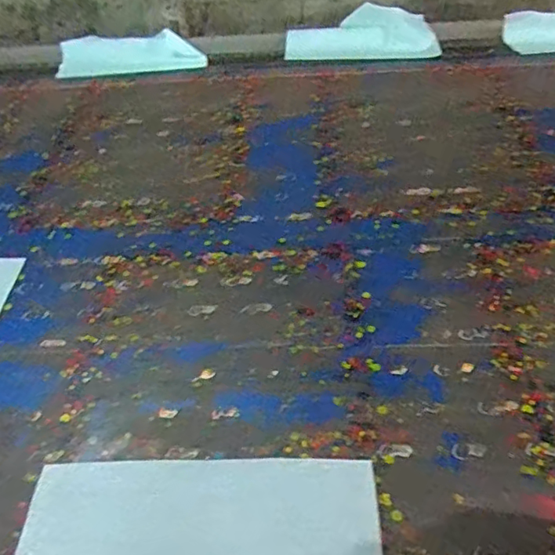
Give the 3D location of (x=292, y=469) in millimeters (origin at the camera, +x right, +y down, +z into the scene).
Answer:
(16, 202, 552)

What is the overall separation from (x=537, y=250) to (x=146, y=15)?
127.5 centimetres

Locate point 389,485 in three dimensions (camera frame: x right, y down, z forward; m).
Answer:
(0.115, 0.212, 0.538)

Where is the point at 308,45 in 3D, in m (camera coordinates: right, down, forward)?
(0.068, -0.510, 1.158)

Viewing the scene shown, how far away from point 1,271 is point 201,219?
0.317m

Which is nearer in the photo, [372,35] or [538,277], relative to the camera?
[538,277]

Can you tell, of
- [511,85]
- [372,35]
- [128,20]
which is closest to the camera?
[511,85]

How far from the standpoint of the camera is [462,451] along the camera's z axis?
556 mm

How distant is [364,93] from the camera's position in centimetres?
102.7

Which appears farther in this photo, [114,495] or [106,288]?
[106,288]

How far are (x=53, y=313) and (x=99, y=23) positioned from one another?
1.157 m

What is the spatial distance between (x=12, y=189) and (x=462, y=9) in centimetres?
134.2

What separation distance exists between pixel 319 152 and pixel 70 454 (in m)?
0.616

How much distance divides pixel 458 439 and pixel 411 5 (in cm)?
138.4

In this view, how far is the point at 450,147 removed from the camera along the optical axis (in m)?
0.904

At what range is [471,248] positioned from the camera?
747 mm

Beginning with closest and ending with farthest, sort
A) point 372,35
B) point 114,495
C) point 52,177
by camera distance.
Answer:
point 114,495 < point 52,177 < point 372,35

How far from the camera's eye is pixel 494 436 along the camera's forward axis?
1.852 ft

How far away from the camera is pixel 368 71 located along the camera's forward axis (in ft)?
3.564

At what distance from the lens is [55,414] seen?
2.007ft

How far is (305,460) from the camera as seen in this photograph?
56.0cm

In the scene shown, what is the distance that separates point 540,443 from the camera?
556 mm
